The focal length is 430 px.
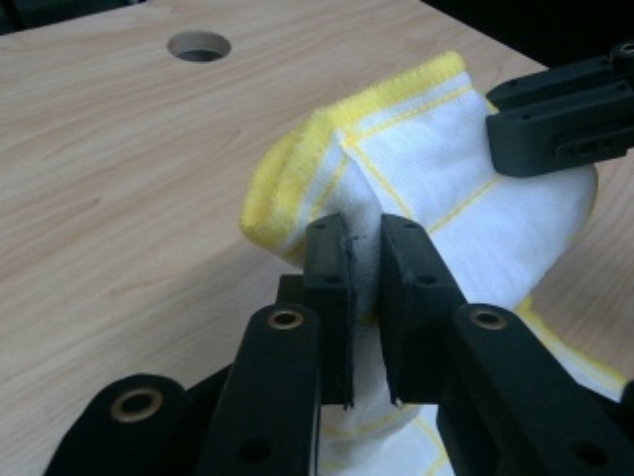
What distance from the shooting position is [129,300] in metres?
0.201

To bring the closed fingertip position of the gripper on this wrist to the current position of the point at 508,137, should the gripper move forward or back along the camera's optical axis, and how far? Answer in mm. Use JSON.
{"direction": "forward", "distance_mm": 23}

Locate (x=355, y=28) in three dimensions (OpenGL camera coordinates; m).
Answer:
(0.036, 0.194, -0.397)

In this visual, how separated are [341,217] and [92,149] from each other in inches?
8.69

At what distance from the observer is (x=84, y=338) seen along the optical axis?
0.188 m

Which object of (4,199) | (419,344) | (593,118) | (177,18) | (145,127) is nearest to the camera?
(419,344)

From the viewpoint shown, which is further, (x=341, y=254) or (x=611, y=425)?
(x=341, y=254)

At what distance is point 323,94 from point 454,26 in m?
0.197

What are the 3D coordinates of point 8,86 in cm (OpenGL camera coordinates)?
(-20.5, 10.1, -28.6)

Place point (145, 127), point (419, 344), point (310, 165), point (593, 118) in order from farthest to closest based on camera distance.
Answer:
point (145, 127) → point (593, 118) → point (310, 165) → point (419, 344)

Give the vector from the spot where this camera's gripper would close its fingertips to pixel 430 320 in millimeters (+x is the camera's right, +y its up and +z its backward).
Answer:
(9, -6, 40)

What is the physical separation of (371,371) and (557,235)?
0.307ft

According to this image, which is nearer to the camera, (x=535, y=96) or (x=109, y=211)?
(x=535, y=96)

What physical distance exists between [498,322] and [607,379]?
7.07 inches

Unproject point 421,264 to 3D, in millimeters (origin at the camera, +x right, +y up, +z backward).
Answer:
(19, -5, -79)

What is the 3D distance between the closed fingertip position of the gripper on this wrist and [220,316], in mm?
109

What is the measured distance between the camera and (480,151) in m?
0.140

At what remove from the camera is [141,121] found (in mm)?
281

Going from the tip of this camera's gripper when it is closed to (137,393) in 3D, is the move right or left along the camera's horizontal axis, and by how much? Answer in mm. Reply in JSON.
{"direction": "left", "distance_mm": 36}

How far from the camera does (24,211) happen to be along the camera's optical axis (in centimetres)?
22.6

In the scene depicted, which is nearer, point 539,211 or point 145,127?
point 539,211

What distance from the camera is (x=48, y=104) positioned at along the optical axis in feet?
0.919

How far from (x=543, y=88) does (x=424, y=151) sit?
0.058m

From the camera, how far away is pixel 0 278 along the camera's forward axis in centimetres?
20.1

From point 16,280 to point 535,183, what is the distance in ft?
0.740

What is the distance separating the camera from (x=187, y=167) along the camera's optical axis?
0.854ft

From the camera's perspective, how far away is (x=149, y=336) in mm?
192
